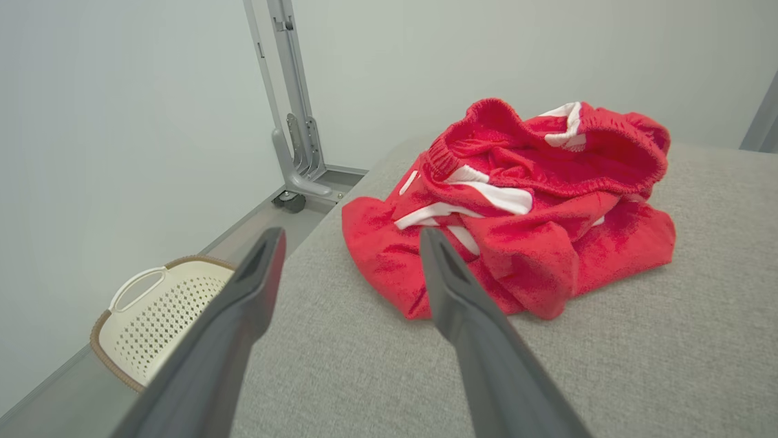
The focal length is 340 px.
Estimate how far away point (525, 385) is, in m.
0.059
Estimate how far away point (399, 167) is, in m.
0.421
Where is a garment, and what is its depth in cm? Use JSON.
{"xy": [530, 186], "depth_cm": 22.8}
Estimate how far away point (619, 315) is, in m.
0.210
